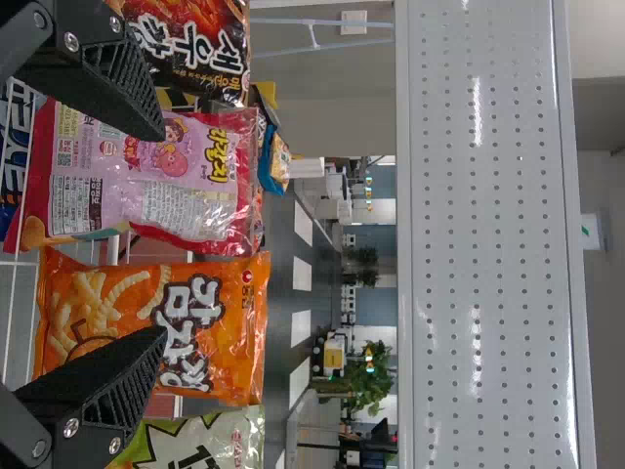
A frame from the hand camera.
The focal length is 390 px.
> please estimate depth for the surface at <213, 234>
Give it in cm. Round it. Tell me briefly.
Somewhere near 43 cm.
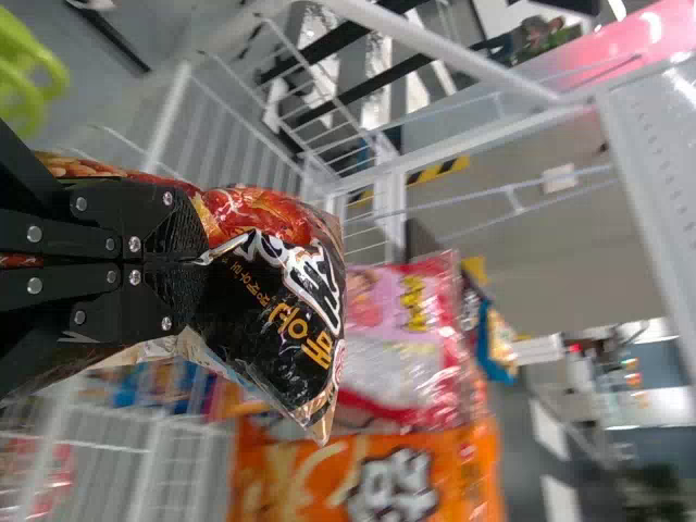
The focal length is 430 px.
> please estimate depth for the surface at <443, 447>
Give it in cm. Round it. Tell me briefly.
Somewhere near 34 cm.
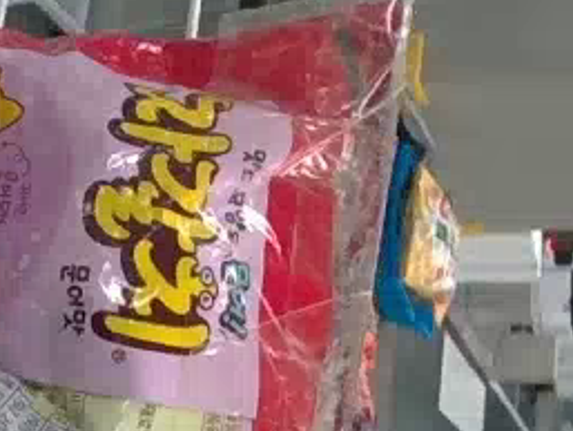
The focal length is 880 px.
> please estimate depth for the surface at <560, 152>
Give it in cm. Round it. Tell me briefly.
Somewhere near 180 cm.
